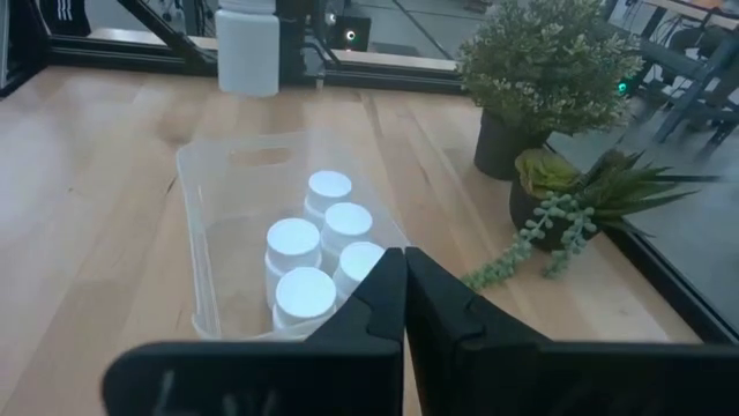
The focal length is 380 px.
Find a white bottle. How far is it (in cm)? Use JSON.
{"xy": [247, 22], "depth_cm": 23.3}
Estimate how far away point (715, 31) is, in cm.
274.7
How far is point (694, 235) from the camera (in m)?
2.045
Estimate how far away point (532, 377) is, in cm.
3.9
